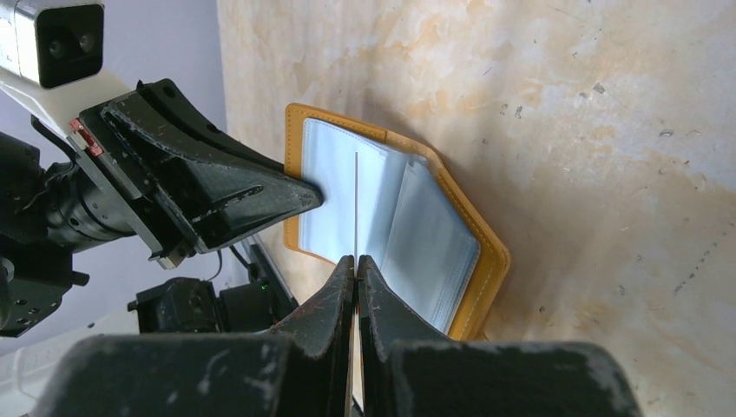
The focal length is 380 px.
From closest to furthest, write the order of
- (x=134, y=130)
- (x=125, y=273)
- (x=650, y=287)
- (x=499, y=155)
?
1. (x=650, y=287)
2. (x=499, y=155)
3. (x=134, y=130)
4. (x=125, y=273)

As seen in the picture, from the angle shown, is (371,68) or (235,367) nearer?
(235,367)

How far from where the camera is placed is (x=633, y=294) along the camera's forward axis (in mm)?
110

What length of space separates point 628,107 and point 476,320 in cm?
8.9

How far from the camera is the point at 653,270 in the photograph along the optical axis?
0.344 ft

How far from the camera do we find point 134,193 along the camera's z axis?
207 mm

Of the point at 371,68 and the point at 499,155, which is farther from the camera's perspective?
the point at 371,68

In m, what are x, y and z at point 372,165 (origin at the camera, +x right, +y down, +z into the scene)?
(0.002, -0.023, 0.187)

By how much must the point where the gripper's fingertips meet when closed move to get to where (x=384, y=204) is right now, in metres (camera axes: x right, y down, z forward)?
(0.012, -0.024, 0.042)

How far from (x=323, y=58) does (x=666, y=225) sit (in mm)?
225

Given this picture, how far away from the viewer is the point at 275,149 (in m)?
0.396

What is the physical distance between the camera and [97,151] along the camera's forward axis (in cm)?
19.5

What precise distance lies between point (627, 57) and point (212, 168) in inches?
7.72

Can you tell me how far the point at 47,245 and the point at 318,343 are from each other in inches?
11.01

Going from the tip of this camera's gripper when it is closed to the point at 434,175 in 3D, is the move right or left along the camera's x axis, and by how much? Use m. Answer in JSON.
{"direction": "right", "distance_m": 0.034}

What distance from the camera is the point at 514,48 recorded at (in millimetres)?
131

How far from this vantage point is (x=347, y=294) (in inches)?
4.01

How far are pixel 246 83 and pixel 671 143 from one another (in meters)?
0.449

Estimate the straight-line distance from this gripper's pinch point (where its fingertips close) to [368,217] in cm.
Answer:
5.3

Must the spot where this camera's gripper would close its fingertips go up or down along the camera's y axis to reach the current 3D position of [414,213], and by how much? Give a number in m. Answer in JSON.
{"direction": "up", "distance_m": 0.019}

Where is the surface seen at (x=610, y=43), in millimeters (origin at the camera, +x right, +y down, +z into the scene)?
(68, -47, 104)

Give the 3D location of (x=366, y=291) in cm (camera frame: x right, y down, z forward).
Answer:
(0.0, 2.2, 10.4)

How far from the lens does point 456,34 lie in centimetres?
15.3

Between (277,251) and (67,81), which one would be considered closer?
(67,81)

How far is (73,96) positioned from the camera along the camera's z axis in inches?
8.01

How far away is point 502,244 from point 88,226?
0.247 meters

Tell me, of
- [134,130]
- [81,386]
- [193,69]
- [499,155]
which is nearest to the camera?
[81,386]
